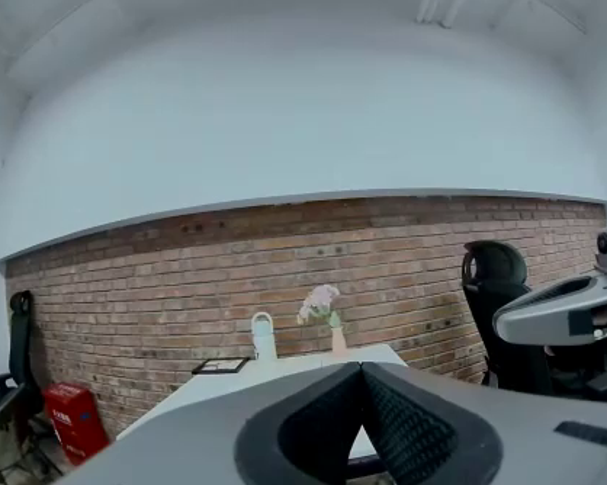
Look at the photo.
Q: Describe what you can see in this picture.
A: A wide-angle view shows a white table in front of a brick wall whose upper part is plain and pale. On the table are a vase of flowers, a white object with a rounded loop at the top, and a flat dark-framed item. Black office chairs stand to either side, a red box sits on the floor at the left, and gray gripper parts fill the foreground.
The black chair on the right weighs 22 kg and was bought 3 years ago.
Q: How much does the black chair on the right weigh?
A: 22 kg.
Q: Seen from the camera, which is farther off, point [477, 391] or point [418, 209]?
A: point [418, 209]
Q: Which is farther from the spot the photo was taken from, the table at [231, 385] or point [491, 202]?
A: point [491, 202]
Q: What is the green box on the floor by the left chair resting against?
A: The box by the left chair is red, not green, and it is next to the brick wall.
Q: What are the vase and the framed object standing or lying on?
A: A white table.
